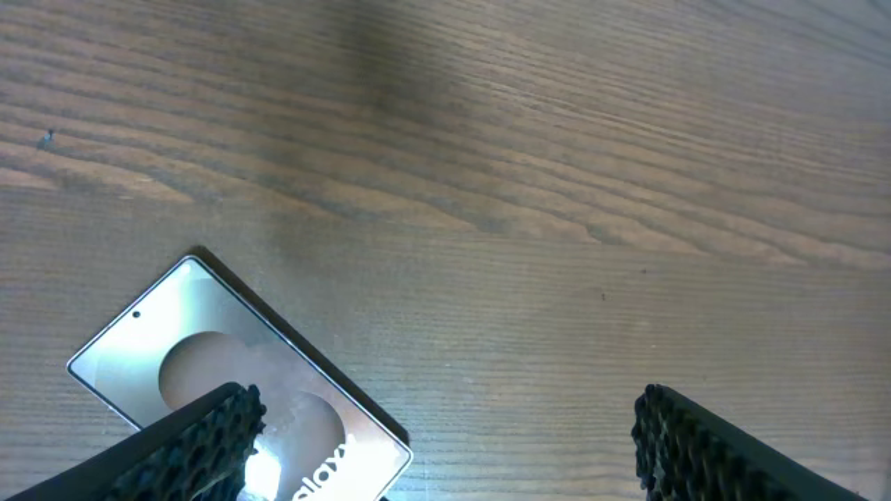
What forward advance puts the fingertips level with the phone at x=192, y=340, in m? 0.111
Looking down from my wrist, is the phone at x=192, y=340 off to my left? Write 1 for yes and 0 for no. 1
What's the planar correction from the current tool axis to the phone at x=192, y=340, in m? left: 0.128; down: 0.067
